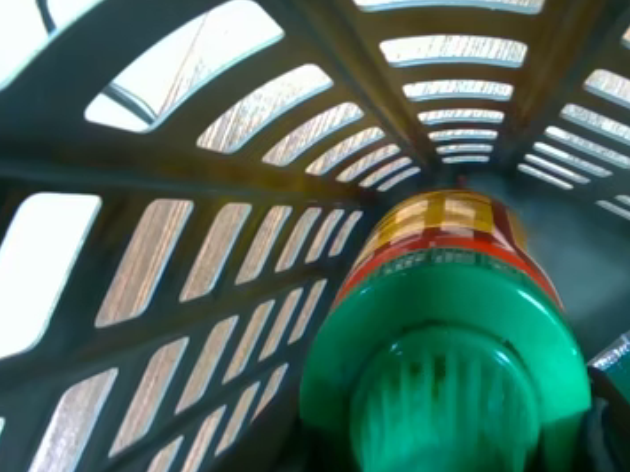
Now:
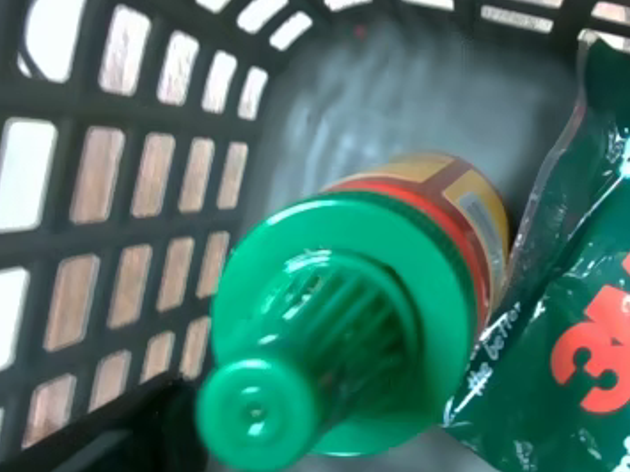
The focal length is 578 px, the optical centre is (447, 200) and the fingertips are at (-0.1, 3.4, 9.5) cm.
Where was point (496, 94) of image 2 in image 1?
[586, 265]
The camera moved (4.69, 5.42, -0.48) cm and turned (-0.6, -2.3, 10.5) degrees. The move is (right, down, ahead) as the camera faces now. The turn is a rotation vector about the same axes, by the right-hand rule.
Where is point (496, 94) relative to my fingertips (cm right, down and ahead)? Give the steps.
Match in image 1: (586, 265)
Lens distortion: small
Corrected for the turn = (586, 265) rotated by (0.6, 2.3, -10.5) degrees = (620, 231)
Disparity in y = 231 − 94 = 137 px
Pixels from centre = 231 − 200 = 31 px
Depth = (focal length × move down − pixels from centre × move ahead) ÷ disparity = (578 × 5.42 − 31 × (-0.48)) ÷ 137 = (3132.76 − (-14.88)) ÷ 137 = 3147.64 ÷ 137 = 23.0 cm
Right of the camera = (x − centre x) × depth ÷ focal length = (496 − 447) × 23.0 ÷ 578 = 1.9 cm
Down from the camera = (y − centre y) × depth ÷ focal length = (94 − 200) × 23.0 ÷ 578 = -4.2 cm
Offset = (right, down, depth) − fingertips = (1.9, -4.2, 23.0) − (-0.1, 3.4, 9.5) = (2.0, -7.6, 13.5) cm
Would the fingertips close on that exact spot? no
